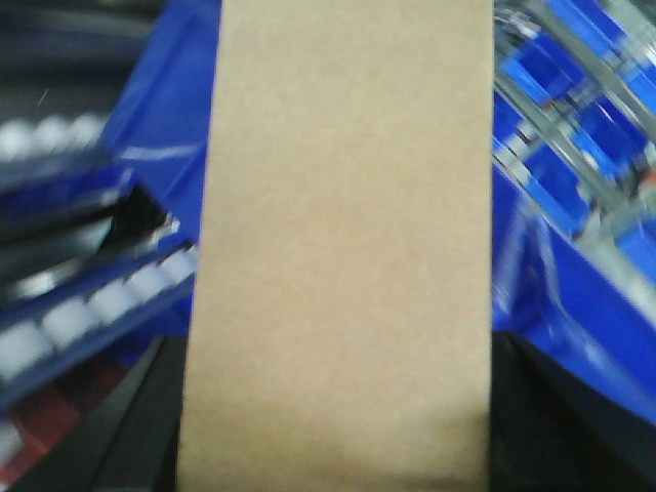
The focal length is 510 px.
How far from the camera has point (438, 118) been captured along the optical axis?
9.6 cm

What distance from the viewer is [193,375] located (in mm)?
91

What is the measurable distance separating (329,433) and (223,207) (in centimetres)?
4.5

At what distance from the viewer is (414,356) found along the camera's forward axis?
0.091 metres

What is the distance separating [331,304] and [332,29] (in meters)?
0.054

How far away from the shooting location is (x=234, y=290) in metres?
0.094

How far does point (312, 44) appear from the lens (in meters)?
0.100

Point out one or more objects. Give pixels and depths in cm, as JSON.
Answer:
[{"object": "cardboard box", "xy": [338, 246], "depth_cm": 9.3}]

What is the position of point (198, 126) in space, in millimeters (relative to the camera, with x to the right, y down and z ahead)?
(-99, -79, 395)

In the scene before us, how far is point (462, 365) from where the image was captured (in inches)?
3.58

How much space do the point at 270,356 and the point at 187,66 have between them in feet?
1.118

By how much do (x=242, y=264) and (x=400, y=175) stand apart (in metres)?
0.034

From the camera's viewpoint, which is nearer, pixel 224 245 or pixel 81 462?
pixel 81 462

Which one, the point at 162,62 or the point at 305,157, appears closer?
the point at 305,157

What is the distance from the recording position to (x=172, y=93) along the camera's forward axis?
0.399m

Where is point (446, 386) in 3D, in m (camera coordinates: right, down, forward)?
(0.021, 0.028, 0.090)

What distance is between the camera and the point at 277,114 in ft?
0.318

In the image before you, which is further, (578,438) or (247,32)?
(247,32)
